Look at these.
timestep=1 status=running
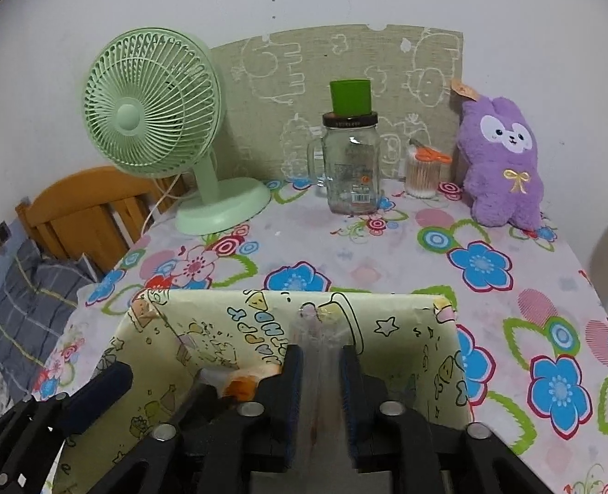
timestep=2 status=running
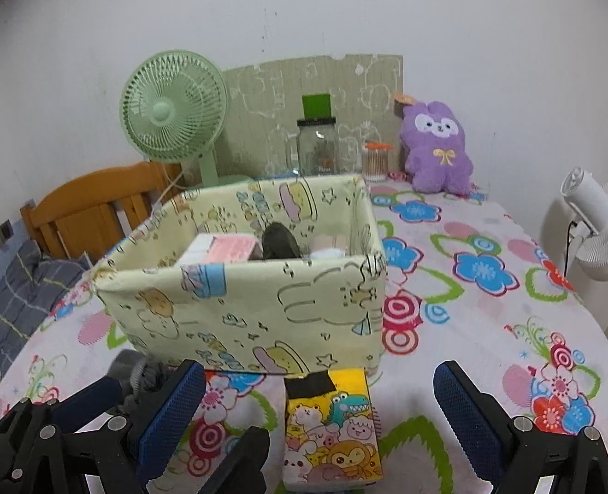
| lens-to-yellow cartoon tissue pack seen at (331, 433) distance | 12.6 cm |
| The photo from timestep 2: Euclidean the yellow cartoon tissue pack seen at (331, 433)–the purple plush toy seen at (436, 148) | 50.5 cm |
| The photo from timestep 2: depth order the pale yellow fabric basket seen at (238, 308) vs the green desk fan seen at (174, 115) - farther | the green desk fan |
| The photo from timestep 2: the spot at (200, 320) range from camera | 16.4 cm |
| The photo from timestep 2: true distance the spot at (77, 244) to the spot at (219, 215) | 97.0 cm |
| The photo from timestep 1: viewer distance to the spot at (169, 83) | 25.5 cm |
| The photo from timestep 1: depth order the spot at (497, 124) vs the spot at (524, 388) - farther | the spot at (497, 124) |
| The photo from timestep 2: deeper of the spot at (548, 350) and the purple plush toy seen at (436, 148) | the purple plush toy seen at (436, 148) |
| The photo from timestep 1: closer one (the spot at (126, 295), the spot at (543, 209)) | the spot at (126, 295) |
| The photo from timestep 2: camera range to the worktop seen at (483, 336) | 19.4 cm |
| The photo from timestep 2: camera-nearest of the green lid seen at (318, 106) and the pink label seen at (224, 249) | the pink label |
